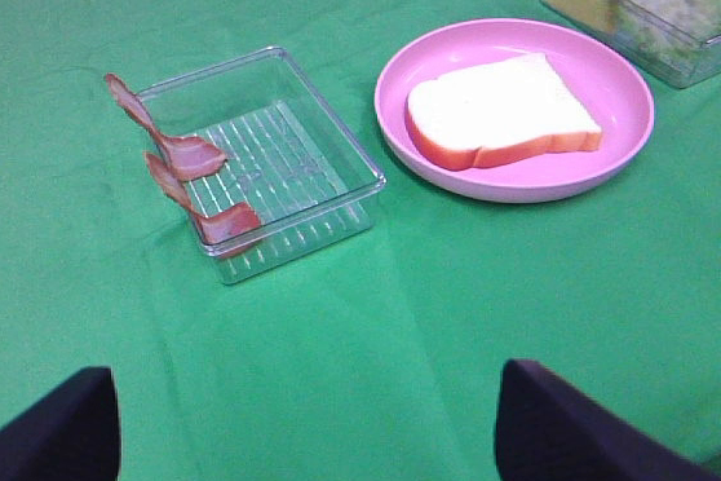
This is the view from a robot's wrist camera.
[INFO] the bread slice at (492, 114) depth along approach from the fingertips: 39.7 cm
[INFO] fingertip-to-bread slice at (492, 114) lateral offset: 15.2 cm to the right
